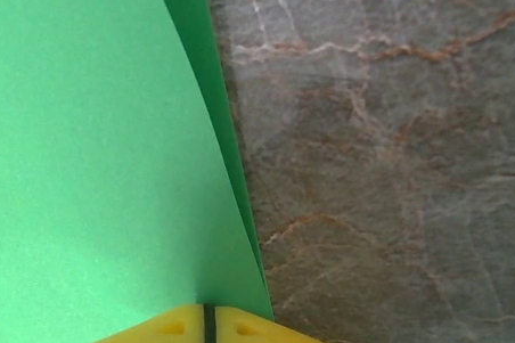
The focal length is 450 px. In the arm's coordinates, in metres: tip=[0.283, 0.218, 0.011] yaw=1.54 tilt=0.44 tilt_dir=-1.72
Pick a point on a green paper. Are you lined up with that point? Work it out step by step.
Green paper: pixel (17, 52)
Where the gripper would land: (217, 325)
Error right in the picture ≈ -0.043 m
Error up in the picture ≈ 0.054 m
Picture right, in the arm's axes = (cos(yaw), sin(yaw)) = (cos(1.54), sin(1.54)) = (0.031, 1.000)
Picture up, in the arm's axes = (-sin(yaw), cos(yaw)) = (-1.000, 0.031)
Move = error right × picture right + error up × picture up = -0.043 × (0.031, 1.000) + 0.054 × (-1.000, 0.031) = (-0.055, -0.041) m
Target = tip + move = (0.283, 0.218) + (-0.055, -0.041) = (0.228, 0.177) m
Distance to move = √((-0.055)² + (-0.041)²) = 0.069 m
Lined up (within 0.02 m)? 0.069 ≥ 0.02, so no
